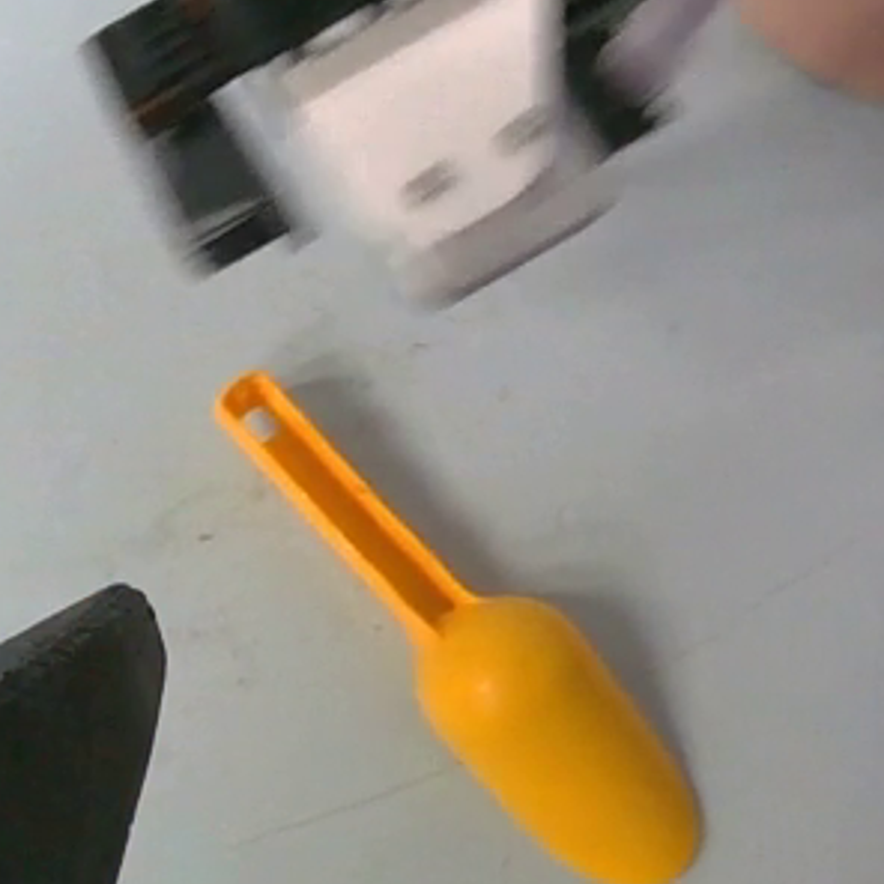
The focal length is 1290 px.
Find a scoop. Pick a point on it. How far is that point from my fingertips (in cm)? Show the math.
Where the fingertips would meet: pixel (529, 611), depth ≈ 14.9 cm
Scoop: pixel (530, 709), depth ≈ 42.5 cm
Ahead = object depth - fingertip depth = 42.5 - 14.9 = 27.6 cm
Right of the fingertips ≈ -0.1 cm
Down from the fingertips ≈ 6.6 cm
Distance = sqrt(ahead^2 + right^2 + down^2) = sqrt(27.6^2 + (-0.1)^2 + 6.6^2) = 28.4 cm
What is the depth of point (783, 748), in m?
0.473
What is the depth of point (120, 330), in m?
0.481
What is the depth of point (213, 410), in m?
0.476
